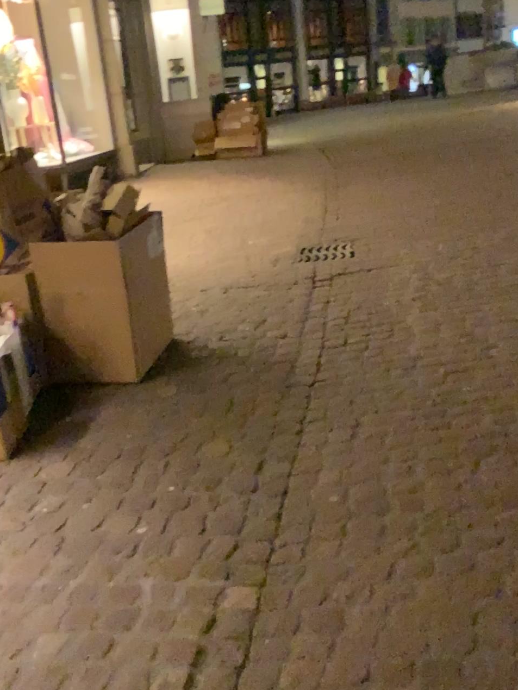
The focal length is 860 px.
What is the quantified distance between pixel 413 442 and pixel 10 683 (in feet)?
4.78

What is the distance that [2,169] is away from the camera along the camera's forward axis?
3497mm

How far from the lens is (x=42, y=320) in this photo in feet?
12.0

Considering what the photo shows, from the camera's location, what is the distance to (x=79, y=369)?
3.68 metres

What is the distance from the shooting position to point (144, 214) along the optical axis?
3.82 m

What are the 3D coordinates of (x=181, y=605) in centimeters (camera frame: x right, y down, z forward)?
(-20, 67, 219)

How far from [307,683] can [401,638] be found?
244 mm

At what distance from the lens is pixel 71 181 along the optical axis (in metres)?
4.08

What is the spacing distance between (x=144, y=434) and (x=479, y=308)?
1.70 m

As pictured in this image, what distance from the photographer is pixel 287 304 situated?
4473 mm

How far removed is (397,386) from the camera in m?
3.27

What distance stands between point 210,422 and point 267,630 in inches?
48.3

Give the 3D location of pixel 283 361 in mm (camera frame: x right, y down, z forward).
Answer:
(105, 71, 3714)

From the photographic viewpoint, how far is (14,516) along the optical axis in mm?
2690

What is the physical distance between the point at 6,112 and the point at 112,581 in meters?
2.75

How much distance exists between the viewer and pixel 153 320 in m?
3.66

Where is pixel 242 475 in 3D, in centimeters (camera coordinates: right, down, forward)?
(-5, 43, 280)
